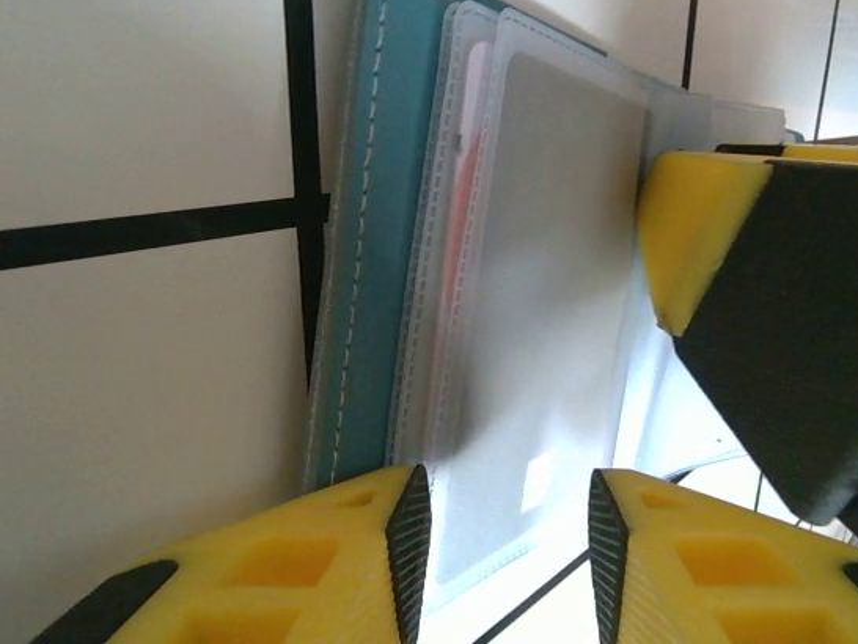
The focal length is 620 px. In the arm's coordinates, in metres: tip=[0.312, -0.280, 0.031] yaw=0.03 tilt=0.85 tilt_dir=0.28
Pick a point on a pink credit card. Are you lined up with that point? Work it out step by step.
Pink credit card: pixel (461, 197)
Where the gripper would land, going straight down: (451, 464)
Offset right in the picture: about 0.001 m
Offset up in the picture: about 0.044 m
Picture right, in the arm's axes = (cos(yaw), sin(yaw)) = (cos(0.03), sin(0.03)) = (1.000, 0.030)
Picture up, in the arm's axes = (-sin(yaw), cos(yaw)) = (-0.030, 1.000)
Move = offset right * picture right + offset up * picture up = 0.001 * (1.000, 0.030) + 0.044 * (-0.030, 1.000) = (0.000, 0.044) m
New position = tip + move = (0.312, -0.280) + (0.000, 0.044) = (0.312, -0.236) m
Distance to move = sqrt(0.000^2 + 0.044^2) = 0.044 m
Lined up (within 0.02 m)? 0.044 >= 0.02, so no
